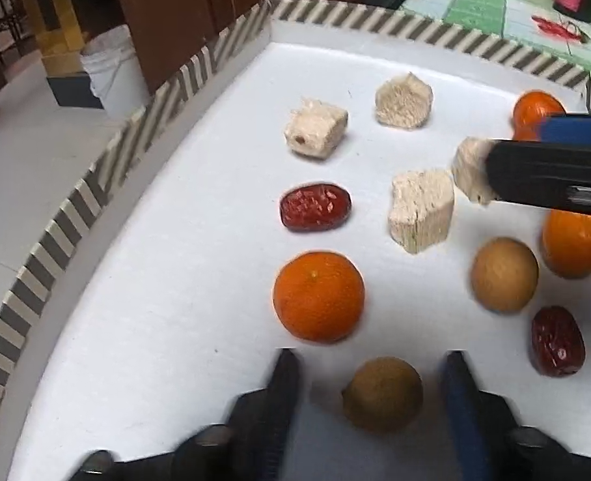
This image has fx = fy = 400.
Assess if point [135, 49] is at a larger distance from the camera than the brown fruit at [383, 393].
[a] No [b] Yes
b
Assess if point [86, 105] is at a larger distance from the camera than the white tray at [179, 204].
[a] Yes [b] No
a
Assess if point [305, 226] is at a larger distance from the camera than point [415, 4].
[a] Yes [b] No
b
